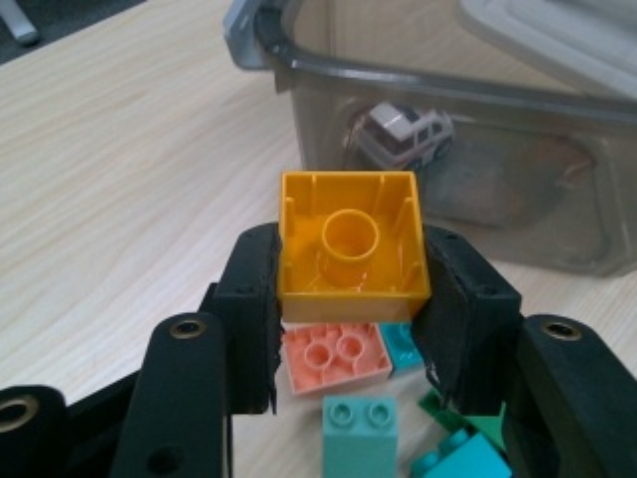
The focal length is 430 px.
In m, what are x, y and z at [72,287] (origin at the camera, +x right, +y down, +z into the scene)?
(-0.142, 0.028, 0.246)

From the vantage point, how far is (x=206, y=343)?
6.6 centimetres

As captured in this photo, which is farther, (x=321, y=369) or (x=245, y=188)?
(x=245, y=188)

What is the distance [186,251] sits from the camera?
259mm

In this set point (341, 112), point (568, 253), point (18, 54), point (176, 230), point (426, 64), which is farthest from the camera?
point (18, 54)

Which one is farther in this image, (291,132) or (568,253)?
(291,132)

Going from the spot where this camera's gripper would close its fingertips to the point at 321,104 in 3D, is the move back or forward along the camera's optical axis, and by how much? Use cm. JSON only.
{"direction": "forward", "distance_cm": 6.4}

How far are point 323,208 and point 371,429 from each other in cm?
11.1

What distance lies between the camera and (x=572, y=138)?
160 millimetres

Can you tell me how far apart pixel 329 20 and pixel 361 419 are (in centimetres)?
22.6

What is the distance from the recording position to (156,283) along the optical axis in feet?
0.814

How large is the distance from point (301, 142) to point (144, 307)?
0.417 ft

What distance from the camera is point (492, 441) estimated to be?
0.179 metres

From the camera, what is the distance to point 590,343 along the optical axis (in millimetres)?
67

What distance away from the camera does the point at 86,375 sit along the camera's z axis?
8.66 inches

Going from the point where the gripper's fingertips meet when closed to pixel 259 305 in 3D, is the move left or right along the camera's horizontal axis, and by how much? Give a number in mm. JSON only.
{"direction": "left", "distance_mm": 17}

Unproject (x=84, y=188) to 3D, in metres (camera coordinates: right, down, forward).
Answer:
(-0.156, -0.034, 0.285)

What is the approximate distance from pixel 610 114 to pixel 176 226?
0.226 meters

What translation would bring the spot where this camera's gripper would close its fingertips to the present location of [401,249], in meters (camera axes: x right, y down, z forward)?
(0.014, -0.005, 0.000)

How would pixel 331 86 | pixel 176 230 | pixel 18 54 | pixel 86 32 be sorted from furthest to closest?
pixel 18 54 > pixel 86 32 > pixel 176 230 > pixel 331 86

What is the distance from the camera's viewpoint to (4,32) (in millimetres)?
1418

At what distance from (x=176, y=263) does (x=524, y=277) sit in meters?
0.205

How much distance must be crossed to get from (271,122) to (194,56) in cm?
10.7

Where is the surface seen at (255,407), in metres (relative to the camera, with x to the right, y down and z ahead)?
(-0.011, 0.031, 0.079)

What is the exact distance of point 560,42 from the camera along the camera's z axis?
360mm

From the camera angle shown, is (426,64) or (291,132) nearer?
(291,132)

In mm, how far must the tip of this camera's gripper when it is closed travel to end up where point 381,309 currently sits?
21
